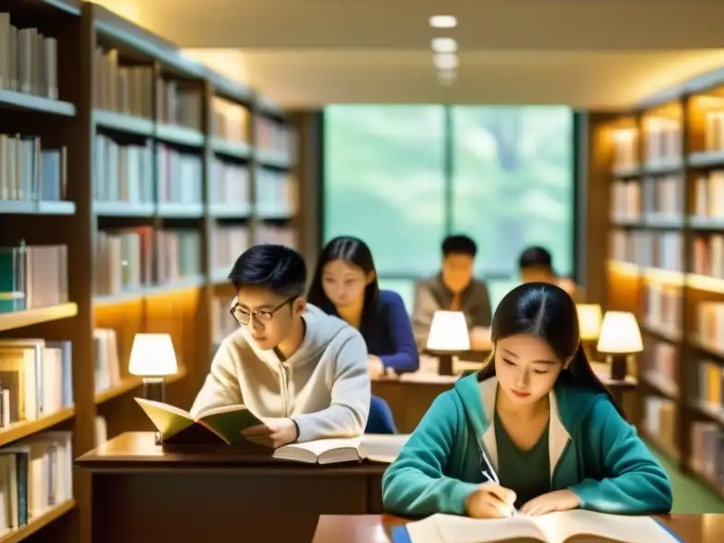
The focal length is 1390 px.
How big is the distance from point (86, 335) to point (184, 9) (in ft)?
5.98

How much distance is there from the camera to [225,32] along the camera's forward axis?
23.5 feet

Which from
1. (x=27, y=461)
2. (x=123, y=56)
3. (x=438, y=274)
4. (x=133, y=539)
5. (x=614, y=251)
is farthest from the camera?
(x=614, y=251)

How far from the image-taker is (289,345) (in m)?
4.45

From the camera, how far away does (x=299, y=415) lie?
4.29m

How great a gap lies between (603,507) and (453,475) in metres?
0.40

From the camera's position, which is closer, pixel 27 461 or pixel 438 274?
pixel 27 461

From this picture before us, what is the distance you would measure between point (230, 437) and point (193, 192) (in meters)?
3.99

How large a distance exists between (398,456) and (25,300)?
7.56 ft

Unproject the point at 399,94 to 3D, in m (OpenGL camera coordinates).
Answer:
(0.30, 1.42, -11.17)

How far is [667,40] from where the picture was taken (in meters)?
7.40

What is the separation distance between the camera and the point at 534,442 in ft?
11.0

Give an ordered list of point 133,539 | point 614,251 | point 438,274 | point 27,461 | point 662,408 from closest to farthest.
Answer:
point 133,539, point 27,461, point 438,274, point 662,408, point 614,251

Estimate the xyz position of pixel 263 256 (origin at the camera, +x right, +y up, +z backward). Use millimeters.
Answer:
(-298, 46, -4213)

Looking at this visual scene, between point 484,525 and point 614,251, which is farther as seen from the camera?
point 614,251

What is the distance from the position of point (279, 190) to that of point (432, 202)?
94.9 inches

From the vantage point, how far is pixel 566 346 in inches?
126

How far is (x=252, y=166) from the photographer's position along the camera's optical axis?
393 inches

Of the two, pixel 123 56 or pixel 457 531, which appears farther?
pixel 123 56

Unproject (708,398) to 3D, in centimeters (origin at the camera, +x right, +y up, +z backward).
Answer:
(216, -79, -859)

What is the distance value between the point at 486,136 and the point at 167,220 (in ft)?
19.5

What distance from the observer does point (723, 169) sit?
28.4ft

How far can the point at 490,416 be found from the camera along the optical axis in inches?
132
